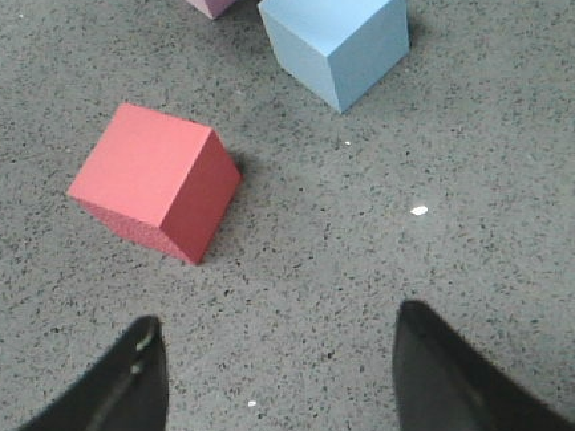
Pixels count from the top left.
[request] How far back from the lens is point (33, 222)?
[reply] 42.0 centimeters.
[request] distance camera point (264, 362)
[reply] 35.3 centimeters.
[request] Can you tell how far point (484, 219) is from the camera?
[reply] 35.9 centimeters.
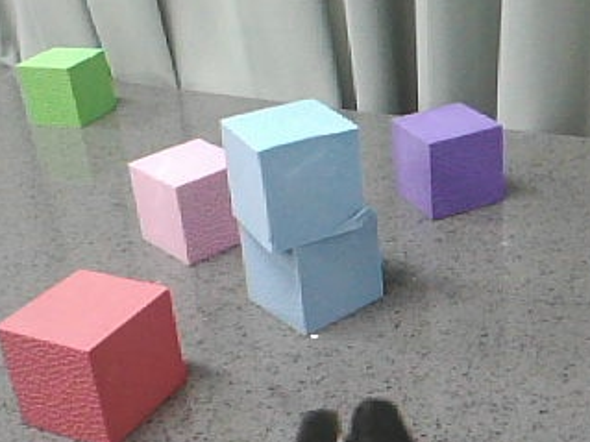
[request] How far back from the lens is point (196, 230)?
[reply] 61.6 centimeters.
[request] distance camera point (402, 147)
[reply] 65.6 centimeters.
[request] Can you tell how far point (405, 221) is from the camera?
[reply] 64.7 centimeters.
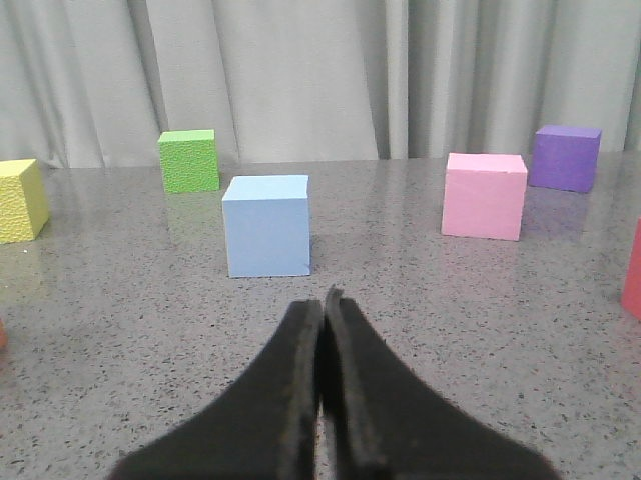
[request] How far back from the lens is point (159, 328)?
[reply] 29.9 centimeters.
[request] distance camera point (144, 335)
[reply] 29.3 centimeters.
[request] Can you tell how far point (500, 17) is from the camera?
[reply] 66.3 centimeters.
